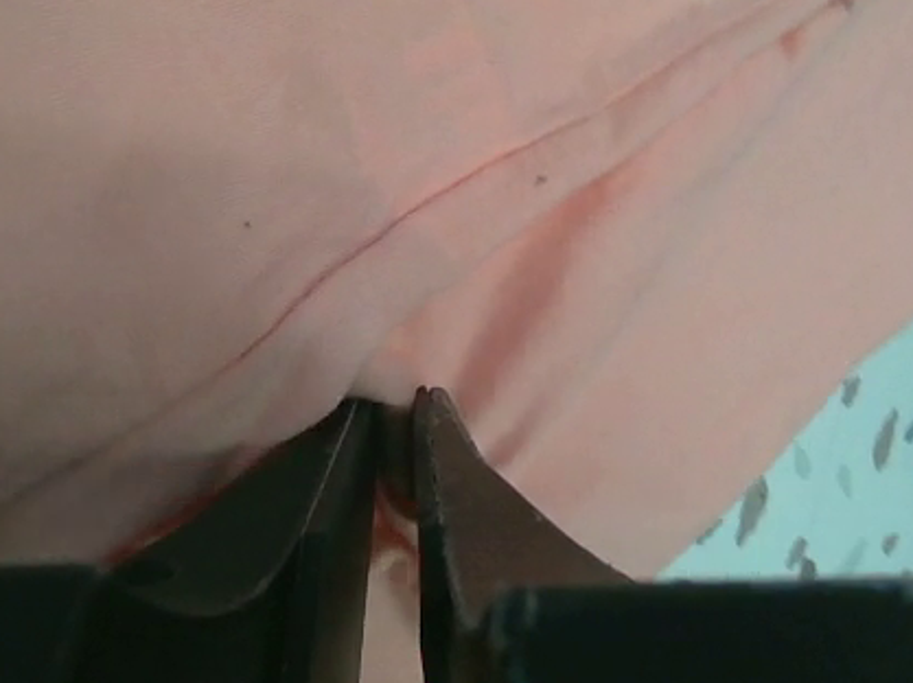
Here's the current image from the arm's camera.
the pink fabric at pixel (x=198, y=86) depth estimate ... 12.4cm
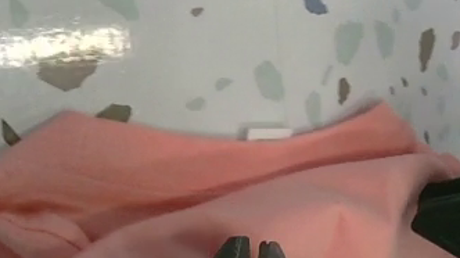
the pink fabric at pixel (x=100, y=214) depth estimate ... 16.8cm
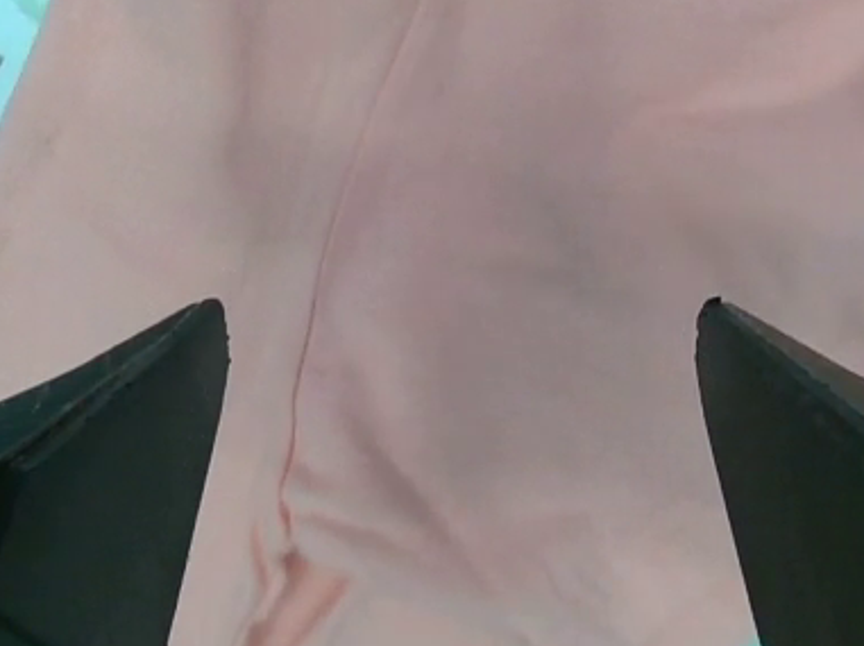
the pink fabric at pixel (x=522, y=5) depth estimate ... 21.0cm
